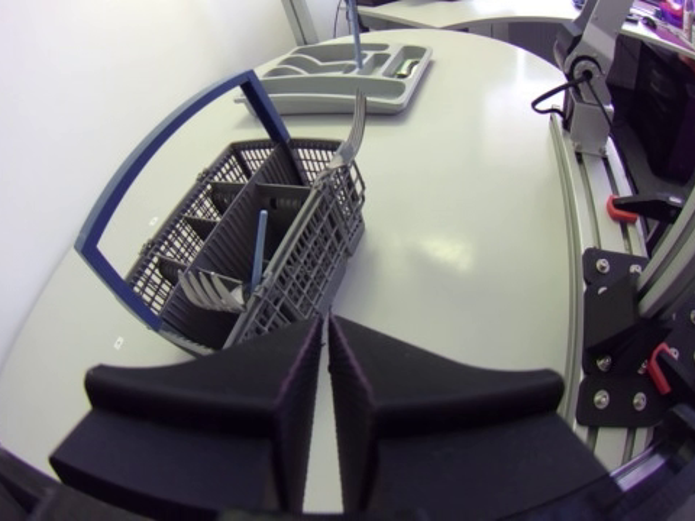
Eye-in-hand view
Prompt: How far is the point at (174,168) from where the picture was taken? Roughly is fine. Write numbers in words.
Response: Sixty centimetres.

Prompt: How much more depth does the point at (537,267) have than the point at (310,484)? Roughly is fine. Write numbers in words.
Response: Seven centimetres.

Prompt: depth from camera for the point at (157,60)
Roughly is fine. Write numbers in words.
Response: Sixty-five centimetres.

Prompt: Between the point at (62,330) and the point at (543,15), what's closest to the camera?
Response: The point at (62,330).

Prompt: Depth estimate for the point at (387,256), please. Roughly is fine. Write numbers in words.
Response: Thirty-five centimetres.

